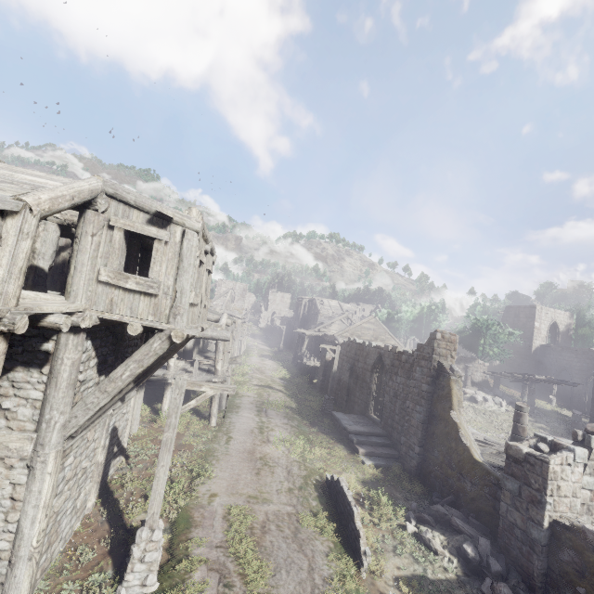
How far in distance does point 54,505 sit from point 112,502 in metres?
2.61

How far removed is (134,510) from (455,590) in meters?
9.48

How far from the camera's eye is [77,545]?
25.0 feet

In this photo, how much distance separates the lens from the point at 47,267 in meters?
8.77

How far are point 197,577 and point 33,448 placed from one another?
4.81 meters

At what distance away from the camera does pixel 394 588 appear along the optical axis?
797 cm

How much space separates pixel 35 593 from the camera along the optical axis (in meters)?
6.41

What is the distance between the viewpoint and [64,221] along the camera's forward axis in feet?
28.9

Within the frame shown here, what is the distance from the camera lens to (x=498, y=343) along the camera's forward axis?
106 ft

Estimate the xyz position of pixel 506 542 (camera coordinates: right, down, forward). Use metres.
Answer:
(6.51, 7.63, 9.23)

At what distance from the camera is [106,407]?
7426 millimetres

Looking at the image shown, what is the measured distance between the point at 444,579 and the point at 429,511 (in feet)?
7.60

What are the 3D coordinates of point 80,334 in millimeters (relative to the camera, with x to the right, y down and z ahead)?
(-4851, 841, 6648)

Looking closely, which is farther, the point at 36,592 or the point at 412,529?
the point at 412,529

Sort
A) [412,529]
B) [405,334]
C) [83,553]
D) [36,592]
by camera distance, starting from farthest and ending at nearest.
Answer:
[405,334] > [412,529] > [83,553] > [36,592]

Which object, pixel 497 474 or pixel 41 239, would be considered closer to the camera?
pixel 41 239

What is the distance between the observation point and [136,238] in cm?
920

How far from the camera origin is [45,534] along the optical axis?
6469 millimetres

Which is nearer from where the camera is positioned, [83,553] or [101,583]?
[101,583]

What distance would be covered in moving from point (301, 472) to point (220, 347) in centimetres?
729

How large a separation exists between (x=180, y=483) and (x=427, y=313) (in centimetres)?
4193

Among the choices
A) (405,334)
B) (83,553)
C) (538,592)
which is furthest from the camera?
(405,334)

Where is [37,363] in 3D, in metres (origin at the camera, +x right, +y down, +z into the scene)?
(-5.61, 1.43, 6.42)
